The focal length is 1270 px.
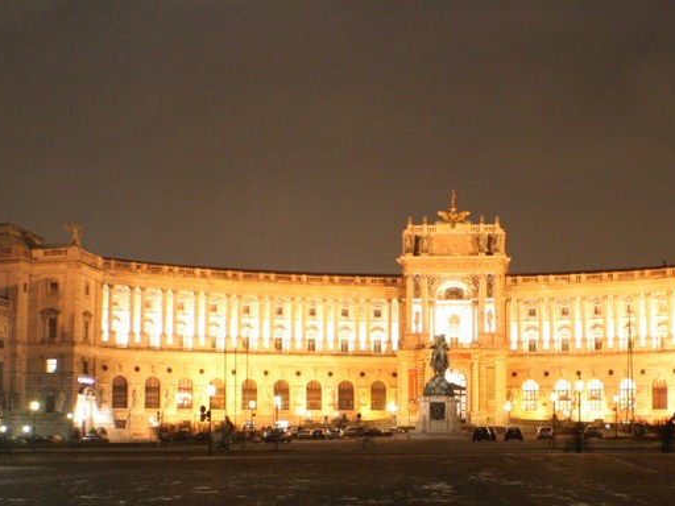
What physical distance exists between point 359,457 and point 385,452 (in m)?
7.72

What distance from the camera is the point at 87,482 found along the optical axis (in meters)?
40.0

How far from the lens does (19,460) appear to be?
5953cm

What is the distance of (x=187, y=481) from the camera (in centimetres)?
4068

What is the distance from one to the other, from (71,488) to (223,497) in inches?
232

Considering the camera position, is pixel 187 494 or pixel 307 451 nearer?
pixel 187 494

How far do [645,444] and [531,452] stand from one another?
1561 centimetres

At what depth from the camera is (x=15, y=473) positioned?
151 feet

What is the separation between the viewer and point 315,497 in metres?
33.8

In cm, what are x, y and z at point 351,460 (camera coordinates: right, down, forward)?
(62, 911, 5567)

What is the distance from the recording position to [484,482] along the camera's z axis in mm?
39160

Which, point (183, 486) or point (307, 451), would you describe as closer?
point (183, 486)

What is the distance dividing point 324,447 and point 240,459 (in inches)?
740

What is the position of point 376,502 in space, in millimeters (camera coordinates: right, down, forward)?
(984, 6291, 31910)

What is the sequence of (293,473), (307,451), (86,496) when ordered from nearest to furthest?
(86,496) < (293,473) < (307,451)

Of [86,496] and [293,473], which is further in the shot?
[293,473]

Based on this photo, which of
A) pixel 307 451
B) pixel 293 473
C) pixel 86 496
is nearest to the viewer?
pixel 86 496

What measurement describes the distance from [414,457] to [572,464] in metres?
9.82

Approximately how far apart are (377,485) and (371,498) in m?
4.94

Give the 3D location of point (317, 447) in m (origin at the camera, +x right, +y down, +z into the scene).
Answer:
(-1.22, 11.77, 76.93)

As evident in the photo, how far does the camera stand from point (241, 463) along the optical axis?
54068 mm

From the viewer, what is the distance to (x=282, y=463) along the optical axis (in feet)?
176

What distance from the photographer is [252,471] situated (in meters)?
47.1
